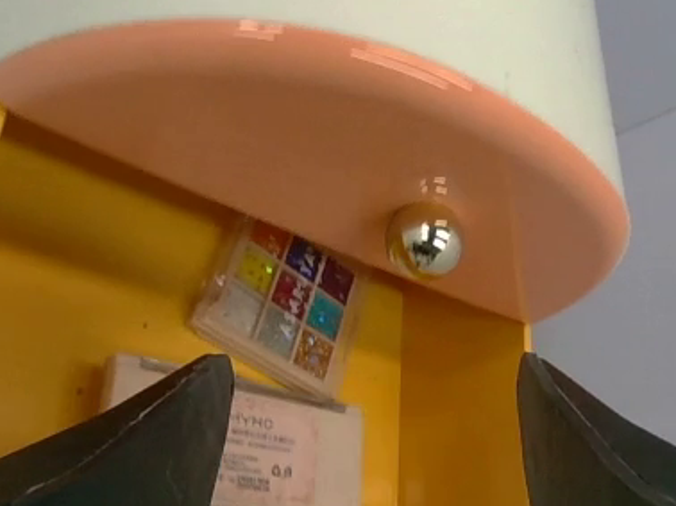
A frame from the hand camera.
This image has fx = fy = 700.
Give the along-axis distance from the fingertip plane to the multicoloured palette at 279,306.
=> 9.6 centimetres
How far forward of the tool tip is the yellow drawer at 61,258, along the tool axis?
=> 7.4 centimetres
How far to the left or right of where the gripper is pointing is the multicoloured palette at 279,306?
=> 4.4 centimetres left
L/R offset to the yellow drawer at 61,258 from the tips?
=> 10.8 centimetres left
